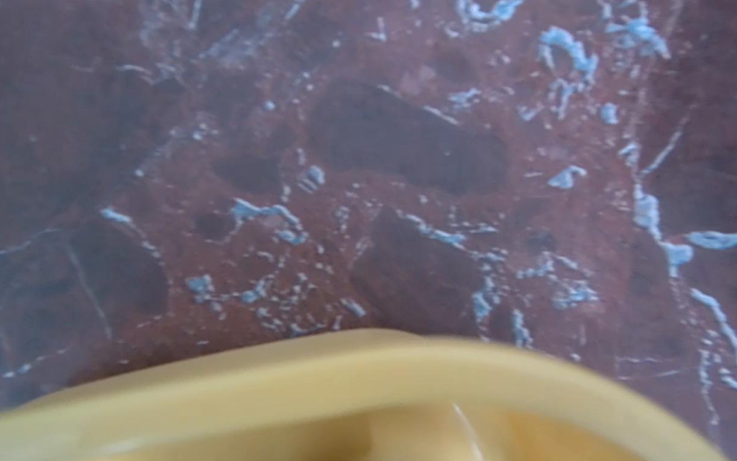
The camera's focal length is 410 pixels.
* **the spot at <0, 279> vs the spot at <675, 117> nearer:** spot at <0, 279>
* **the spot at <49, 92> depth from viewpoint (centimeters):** 9.8
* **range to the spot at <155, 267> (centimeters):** 10.1
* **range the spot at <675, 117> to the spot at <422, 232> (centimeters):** 7.5
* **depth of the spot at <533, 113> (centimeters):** 11.4
